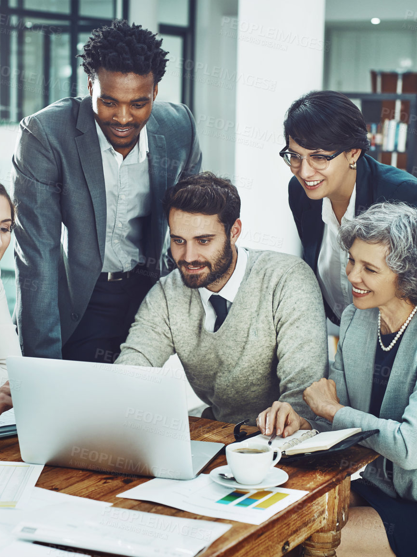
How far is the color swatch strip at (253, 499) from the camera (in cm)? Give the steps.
Endpoints: (234, 505), (272, 492)
Physical span ~ 6.9 cm
Span in pixels = sqrt((272 - 234)**2 + (505 - 492)**2) = 40 px
Focal length ~ 780 px
Distance = focal length * physical span / span in pixels = 780 * 6.9 / 40 = 134.6 cm
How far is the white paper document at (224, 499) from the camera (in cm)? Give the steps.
Endpoints: (117, 495), (307, 493)
Physical span ~ 32.7 cm
Span in pixels = sqrt((307 - 117)**2 + (495 - 493)**2) = 190 px
Distance = focal length * physical span / span in pixels = 780 * 32.7 / 190 = 134.2 cm
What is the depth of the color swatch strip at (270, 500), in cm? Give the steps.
Endpoints: (252, 507), (289, 494)
Physical span ~ 6.7 cm
Span in pixels = sqrt((289 - 252)**2 + (507 - 494)**2) = 39 px
Distance = focal length * physical span / span in pixels = 780 * 6.7 / 39 = 134.0 cm
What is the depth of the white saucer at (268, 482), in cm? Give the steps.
Endpoints: (210, 477), (288, 479)
Physical span ~ 14.0 cm
Span in pixels = sqrt((288 - 210)**2 + (479 - 477)**2) = 78 px
Distance = focal length * physical span / span in pixels = 780 * 14.0 / 78 = 140.0 cm
